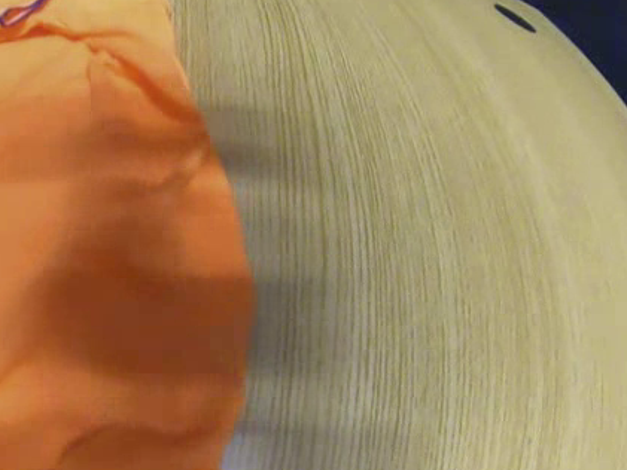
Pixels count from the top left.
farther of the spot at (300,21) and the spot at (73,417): spot at (300,21)
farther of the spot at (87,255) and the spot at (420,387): spot at (420,387)
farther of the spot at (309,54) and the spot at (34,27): spot at (309,54)
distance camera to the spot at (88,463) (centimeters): 11.8
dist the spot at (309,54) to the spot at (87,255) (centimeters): 19.8
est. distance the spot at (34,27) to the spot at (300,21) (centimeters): 16.5
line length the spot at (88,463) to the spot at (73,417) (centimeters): 1.8
